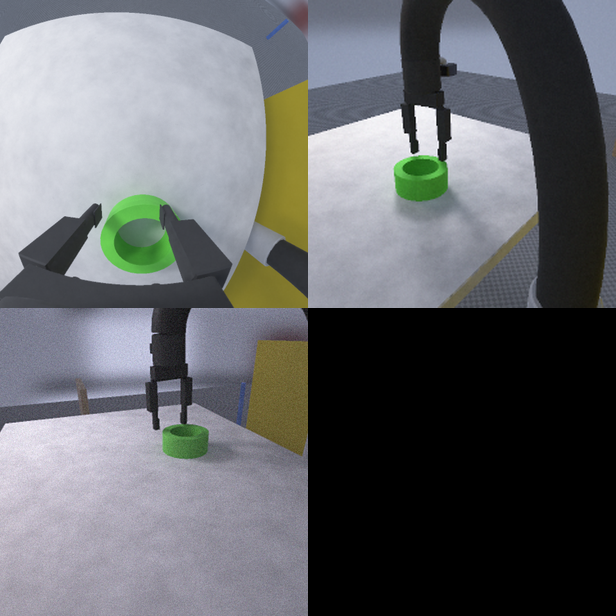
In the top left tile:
How much farther away does the spot at (275,204) sit than the spot at (214,36)? Tell me briefly.

Around 7 inches, I think.

How much distance separates the camera from the spot at (271,71)? Answer in a sentence.

The depth is 50 inches.

How far apart, point to point, are the spot at (40,70) and the spot at (214,36)? Tell me briefly.

About 15 inches, straight-line.

Checking: how far is the spot at (135,139) from my camera right now? Tell me briefly.

About 8 inches.

Tell me the distance from the viewpoint to the spot at (13,46). Tell me briefly.

7 inches.

What distance separates the spot at (45,124) from the camera? Answer in a sentence.

Its depth is about 8 inches.

need distance the spot at (271,71) to the spot at (275,204)
Tell me briefly.

~72 inches

